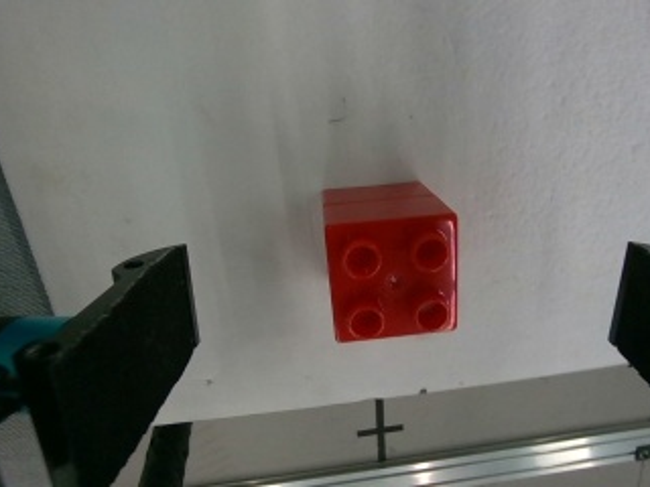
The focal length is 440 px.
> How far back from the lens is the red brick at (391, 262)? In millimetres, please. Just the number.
103
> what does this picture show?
a red plastic toy brick with four studs on top sits on a white surface between two black gripper jaws, with a black cross mark and a metal rail near the bottom.
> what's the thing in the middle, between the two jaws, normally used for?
it's normally used for snapping together with other pieces to build things.
